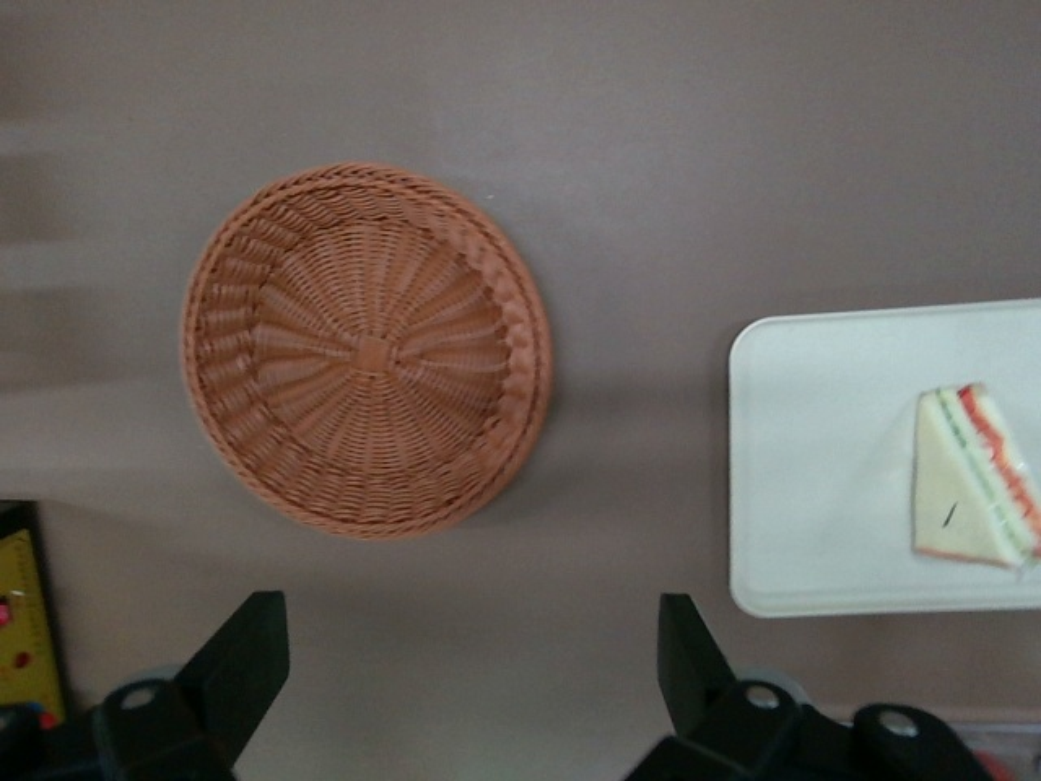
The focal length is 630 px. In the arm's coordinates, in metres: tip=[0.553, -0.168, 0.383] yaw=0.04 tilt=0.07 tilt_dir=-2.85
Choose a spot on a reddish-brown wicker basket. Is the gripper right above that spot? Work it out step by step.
Reddish-brown wicker basket: pixel (366, 345)
Spot straight below the gripper: (537, 389)
Offset right in the image ≈ -0.143 m
Offset up in the image ≈ 0.031 m
Image right, in the arm's axes = (cos(yaw), sin(yaw)) = (cos(0.04), sin(0.04)) = (0.999, 0.040)
Image up, in the arm's axes = (-sin(yaw), cos(yaw)) = (-0.040, 0.999)
Move = offset right × image right + offset up × image up = -0.143 × (0.999, 0.040) + 0.031 × (-0.040, 0.999) = (-0.144, 0.025) m
New position = tip + move = (0.553, -0.168) + (-0.144, 0.025) = (0.409, -0.143) m
Length of the move = √((-0.144)² + 0.025²) = 0.146 m
Lined up (within 0.02 m)? 0.146 ≥ 0.02, so no
